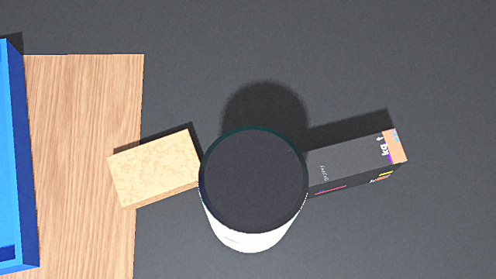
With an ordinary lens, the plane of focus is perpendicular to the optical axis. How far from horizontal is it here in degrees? around 18°
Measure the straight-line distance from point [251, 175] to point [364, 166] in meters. around 0.11 metres
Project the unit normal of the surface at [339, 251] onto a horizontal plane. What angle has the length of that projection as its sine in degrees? around 0°
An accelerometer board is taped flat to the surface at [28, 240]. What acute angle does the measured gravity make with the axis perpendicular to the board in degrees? around 90°
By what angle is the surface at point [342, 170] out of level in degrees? around 0°
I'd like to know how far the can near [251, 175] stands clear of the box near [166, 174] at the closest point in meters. around 0.01 metres
